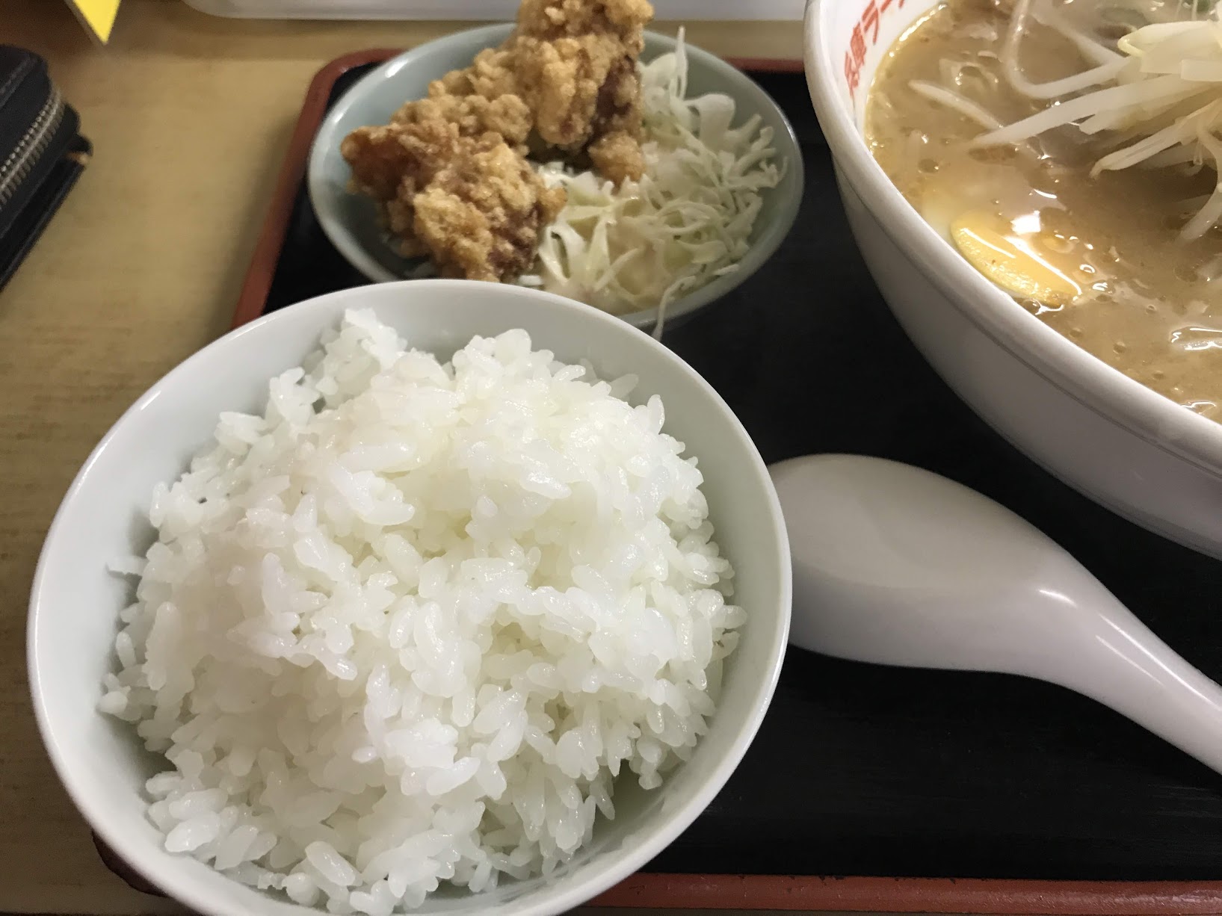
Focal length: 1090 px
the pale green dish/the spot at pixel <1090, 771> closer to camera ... spot at pixel <1090, 771>
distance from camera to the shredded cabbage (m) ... 0.316
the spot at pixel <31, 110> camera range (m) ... 0.305
